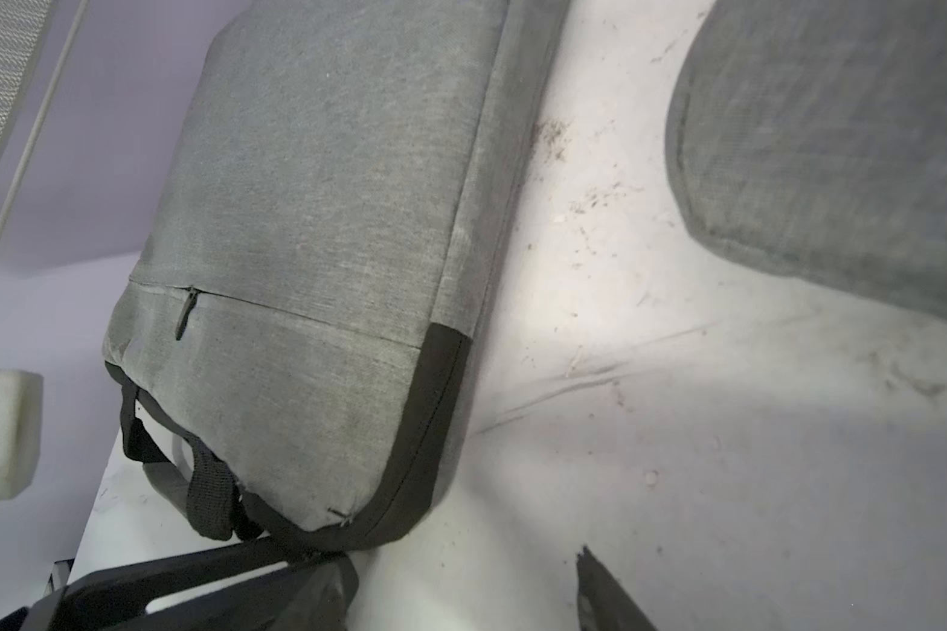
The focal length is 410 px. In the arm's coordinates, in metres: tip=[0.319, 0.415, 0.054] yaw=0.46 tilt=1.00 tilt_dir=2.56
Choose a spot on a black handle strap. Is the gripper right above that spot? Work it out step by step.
Black handle strap: at (214, 511)
Going straight down, the gripper lands at: (529, 575)
Offset right in the image ≈ -0.149 m
Offset up in the image ≈ 0.016 m
Image right, in the arm's axes = (cos(yaw), sin(yaw)) = (cos(0.46), sin(0.46)) = (0.896, 0.444)
Image up, in the arm's axes = (-sin(yaw), cos(yaw)) = (-0.444, 0.896)
Move = offset right · image right + offset up · image up = -0.149 · (0.896, 0.444) + 0.016 · (-0.444, 0.896) = (-0.141, -0.052) m
Target = tip + move = (0.319, 0.415) + (-0.141, -0.052) = (0.178, 0.363) m
Length of the move = √((-0.141)² + (-0.052)²) = 0.150 m
Lined up (within 0.02 m)? 0.150 ≥ 0.02, so no
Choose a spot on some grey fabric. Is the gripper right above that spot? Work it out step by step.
Grey fabric: at (854, 119)
Going straight down, the gripper lands at: (529, 575)
Offset right in the image ≈ 0.087 m
Offset up in the image ≈ 0.077 m
Image right, in the arm's axes = (cos(yaw), sin(yaw)) = (cos(0.46), sin(0.46)) = (0.896, 0.444)
Image up, in the arm's axes = (-sin(yaw), cos(yaw)) = (-0.444, 0.896)
Move = offset right · image right + offset up · image up = 0.087 · (0.896, 0.444) + 0.077 · (-0.444, 0.896) = (0.044, 0.108) m
Target = tip + move = (0.319, 0.415) + (0.044, 0.108) = (0.363, 0.523) m
Length of the move = √(0.044² + 0.108²) = 0.117 m
Lined up (within 0.02 m)? 0.117 ≥ 0.02, so no
